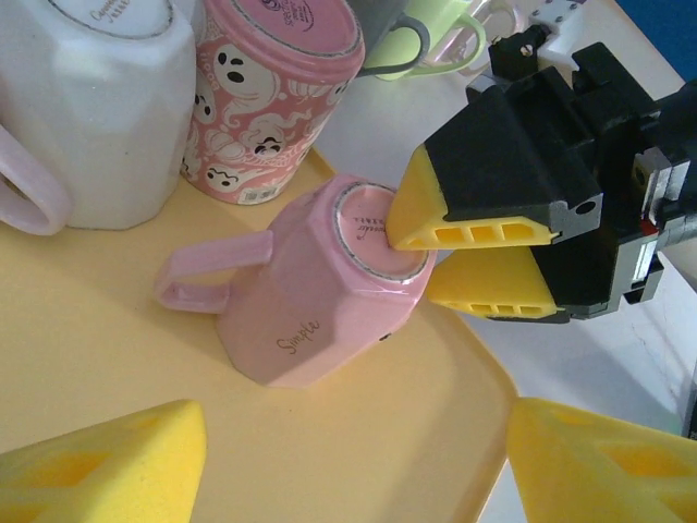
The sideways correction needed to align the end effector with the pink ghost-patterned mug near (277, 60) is 3.5 cm to the left.
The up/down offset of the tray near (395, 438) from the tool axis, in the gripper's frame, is 13.9 cm down.
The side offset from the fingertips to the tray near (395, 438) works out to 2.6 cm to the right.
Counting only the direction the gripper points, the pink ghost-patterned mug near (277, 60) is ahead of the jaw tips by 14.2 cm.
